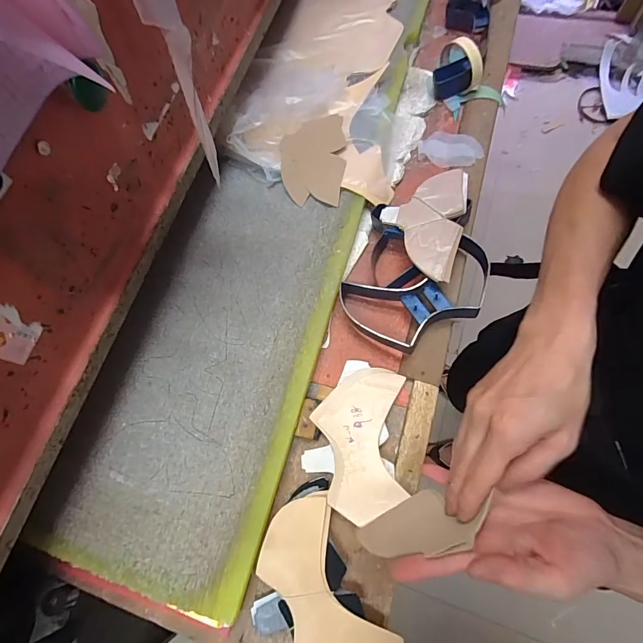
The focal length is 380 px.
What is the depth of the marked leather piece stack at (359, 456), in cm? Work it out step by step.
Endpoints: (357, 371), (362, 526)
True span ≈ 19.2 cm
Span in pixels = sqrt((362 - 357)^2 + (526 - 371)^2) = 155 px
Depth = focal length * true span / span in pixels = 380 * 19.2 / 155 = 47.1 cm
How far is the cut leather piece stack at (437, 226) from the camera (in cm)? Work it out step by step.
Endpoints: (455, 169), (437, 282)
True span ≈ 15.8 cm
Span in pixels = sqrt((455 - 437)^2 + (282 - 169)^2) = 114 px
Depth = focal length * true span / span in pixels = 380 * 15.8 / 114 = 52.7 cm
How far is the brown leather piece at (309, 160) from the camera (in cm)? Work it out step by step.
Endpoints: (332, 114), (332, 206)
True span ≈ 14.7 cm
Span in pixels = 206 - 114 = 92 px
Depth = focal length * true span / span in pixels = 380 * 14.7 / 92 = 60.7 cm
